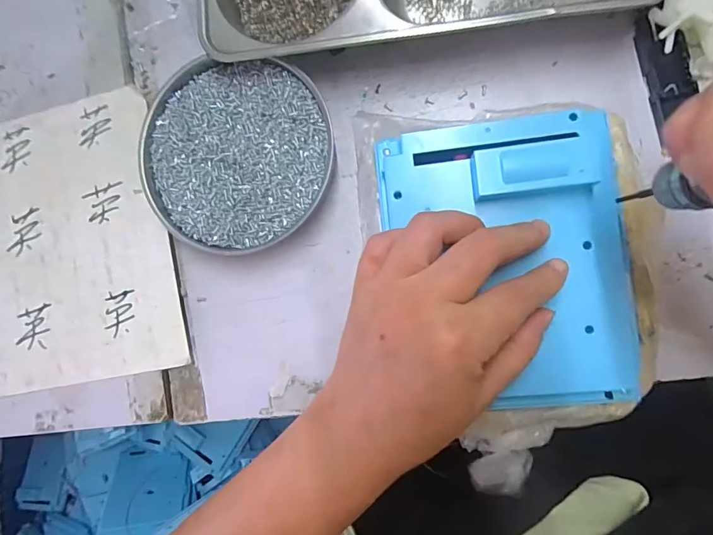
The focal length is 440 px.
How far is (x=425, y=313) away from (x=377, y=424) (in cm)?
5.7

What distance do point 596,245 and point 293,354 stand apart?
0.21m

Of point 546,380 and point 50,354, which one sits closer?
point 546,380

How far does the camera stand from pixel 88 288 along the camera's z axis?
1.084 feet

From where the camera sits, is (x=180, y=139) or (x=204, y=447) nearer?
(x=180, y=139)

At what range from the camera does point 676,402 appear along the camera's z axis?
0.36m

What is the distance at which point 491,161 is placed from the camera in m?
0.23

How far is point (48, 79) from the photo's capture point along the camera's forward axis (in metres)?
0.34

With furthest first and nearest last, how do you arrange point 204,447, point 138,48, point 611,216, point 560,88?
1. point 204,447
2. point 138,48
3. point 560,88
4. point 611,216

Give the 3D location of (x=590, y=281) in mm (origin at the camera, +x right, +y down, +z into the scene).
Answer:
(124, 7, 231)

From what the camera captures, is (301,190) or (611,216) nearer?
(611,216)

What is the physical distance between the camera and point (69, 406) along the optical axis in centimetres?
33.7

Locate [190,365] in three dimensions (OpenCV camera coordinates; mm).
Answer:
(-125, 74, 329)

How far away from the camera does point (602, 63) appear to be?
27.7 cm

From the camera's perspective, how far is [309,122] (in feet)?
0.96

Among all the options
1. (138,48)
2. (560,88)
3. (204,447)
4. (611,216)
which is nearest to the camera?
(611,216)

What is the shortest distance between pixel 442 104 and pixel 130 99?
23.1 centimetres

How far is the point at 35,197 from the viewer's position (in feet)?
1.13

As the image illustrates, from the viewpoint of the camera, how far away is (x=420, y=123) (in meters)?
0.27

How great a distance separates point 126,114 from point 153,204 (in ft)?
0.26

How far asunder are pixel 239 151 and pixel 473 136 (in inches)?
6.28

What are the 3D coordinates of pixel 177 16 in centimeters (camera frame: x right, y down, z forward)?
(-13.3, -18.6, 32.3)

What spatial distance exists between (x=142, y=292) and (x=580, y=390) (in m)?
0.30
